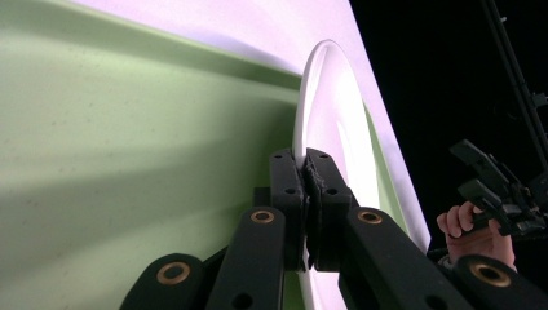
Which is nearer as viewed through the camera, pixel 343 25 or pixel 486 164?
pixel 486 164

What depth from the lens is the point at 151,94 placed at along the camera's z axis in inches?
4.63

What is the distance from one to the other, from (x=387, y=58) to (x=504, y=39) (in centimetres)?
41.9

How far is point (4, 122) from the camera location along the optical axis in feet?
0.25

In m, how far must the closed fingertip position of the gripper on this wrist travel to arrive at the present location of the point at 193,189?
0.05

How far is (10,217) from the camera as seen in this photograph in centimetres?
7.2

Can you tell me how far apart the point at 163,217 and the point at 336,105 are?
168 millimetres

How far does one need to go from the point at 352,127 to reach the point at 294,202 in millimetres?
180

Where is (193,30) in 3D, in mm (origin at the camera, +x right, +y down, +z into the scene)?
(-46, -71, 159)

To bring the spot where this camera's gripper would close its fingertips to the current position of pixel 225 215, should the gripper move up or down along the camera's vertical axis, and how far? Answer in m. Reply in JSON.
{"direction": "down", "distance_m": 0.021}

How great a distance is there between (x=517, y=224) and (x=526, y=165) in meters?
1.10

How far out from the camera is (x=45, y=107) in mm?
85

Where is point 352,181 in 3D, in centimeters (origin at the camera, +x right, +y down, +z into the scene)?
(6.8, 2.3, 24.5)

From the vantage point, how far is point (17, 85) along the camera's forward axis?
0.08 metres

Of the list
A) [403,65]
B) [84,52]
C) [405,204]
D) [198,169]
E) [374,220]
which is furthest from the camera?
[403,65]

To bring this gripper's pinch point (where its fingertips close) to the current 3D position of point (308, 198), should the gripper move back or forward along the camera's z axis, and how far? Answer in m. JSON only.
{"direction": "back", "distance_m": 0.025}

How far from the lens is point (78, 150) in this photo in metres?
0.09

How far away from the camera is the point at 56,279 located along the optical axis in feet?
0.25

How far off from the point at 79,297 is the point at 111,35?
0.286 ft

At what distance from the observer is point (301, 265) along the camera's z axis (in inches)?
3.33

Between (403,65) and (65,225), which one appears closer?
(65,225)

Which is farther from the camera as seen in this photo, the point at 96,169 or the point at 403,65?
the point at 403,65

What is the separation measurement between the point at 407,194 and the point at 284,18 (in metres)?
0.39

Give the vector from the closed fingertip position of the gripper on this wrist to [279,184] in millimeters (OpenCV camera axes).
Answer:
(-8, 2, -26)

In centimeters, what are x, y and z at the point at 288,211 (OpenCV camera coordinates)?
(0.4, 1.6, 8.0)

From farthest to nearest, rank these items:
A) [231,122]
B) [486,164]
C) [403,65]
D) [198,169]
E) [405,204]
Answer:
[403,65], [405,204], [486,164], [231,122], [198,169]

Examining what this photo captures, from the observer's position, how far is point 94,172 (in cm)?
9.2
